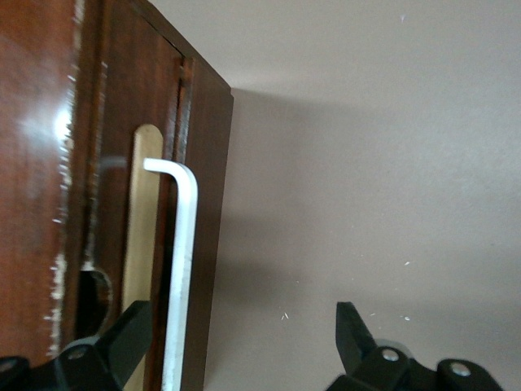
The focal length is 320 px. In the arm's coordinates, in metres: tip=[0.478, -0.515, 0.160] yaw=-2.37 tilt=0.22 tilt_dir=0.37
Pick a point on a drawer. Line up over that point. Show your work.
Drawer: pixel (146, 244)
Spot straight below the gripper: (287, 257)
Offset right in the image ~ -0.066 m
Offset up in the image ~ 0.035 m
Image right, in the arm's axes = (cos(yaw), sin(yaw)) = (cos(-2.37), sin(-2.37)) = (-0.717, -0.697)
Image up, in the arm's axes = (-sin(yaw), cos(yaw)) = (0.697, -0.717)
Move = offset right * image right + offset up * image up = -0.066 * (-0.717, -0.697) + 0.035 * (0.697, -0.717) = (0.072, 0.021) m
New position = tip + move = (0.478, -0.515) + (0.072, 0.021) = (0.550, -0.494) m
Distance to move = sqrt(0.072**2 + 0.021**2) = 0.075 m
Lined up before moving (within 0.02 m)? 0.075 >= 0.02, so no
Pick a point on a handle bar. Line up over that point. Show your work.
Handle bar: pixel (181, 269)
Spot straight below the gripper: (287, 257)
Offset right in the image ~ -0.041 m
Offset up in the image ~ 0.021 m (as if seen from straight overhead; perspective puts the point's pixel below the landing spot)
Image right, in the arm's axes = (cos(yaw), sin(yaw)) = (cos(-2.37), sin(-2.37)) = (-0.717, -0.697)
Image up, in the arm's axes = (-sin(yaw), cos(yaw)) = (0.697, -0.717)
Move = offset right * image right + offset up * image up = -0.041 * (-0.717, -0.697) + 0.021 * (0.697, -0.717) = (0.044, 0.014) m
New position = tip + move = (0.478, -0.515) + (0.044, 0.014) = (0.522, -0.501) m
Distance to move = sqrt(0.044**2 + 0.014**2) = 0.046 m
Lined up before moving (within 0.02 m)? 0.046 >= 0.02, so no
